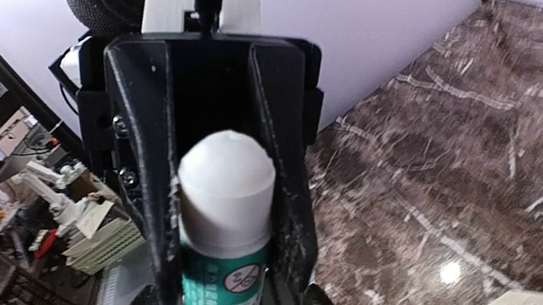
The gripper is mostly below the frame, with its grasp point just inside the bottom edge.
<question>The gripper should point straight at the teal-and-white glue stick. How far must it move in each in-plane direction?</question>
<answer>left 0.0 inches, up 2.1 inches</answer>
